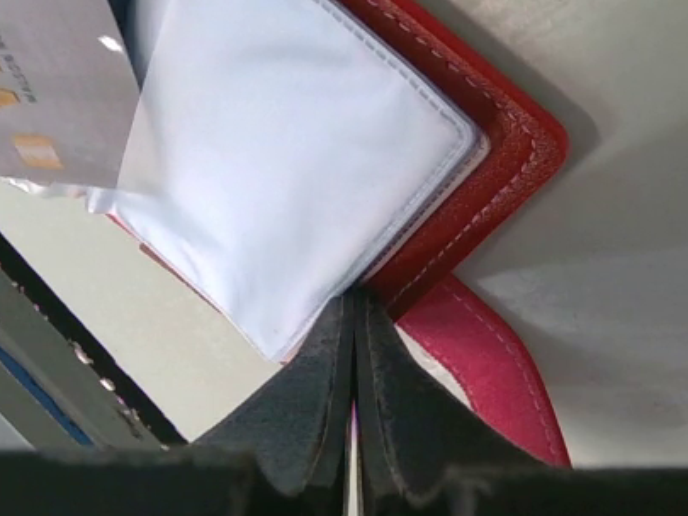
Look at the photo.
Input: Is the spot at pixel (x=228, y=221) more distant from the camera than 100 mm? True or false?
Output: true
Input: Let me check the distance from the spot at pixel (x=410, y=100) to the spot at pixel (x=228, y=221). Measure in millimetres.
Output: 54 mm
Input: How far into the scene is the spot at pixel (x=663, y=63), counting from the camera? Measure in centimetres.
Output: 9.2 cm
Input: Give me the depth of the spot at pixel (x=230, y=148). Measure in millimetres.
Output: 133 mm
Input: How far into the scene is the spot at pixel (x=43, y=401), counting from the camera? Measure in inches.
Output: 12.0 in
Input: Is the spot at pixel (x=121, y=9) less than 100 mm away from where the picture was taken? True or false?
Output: false
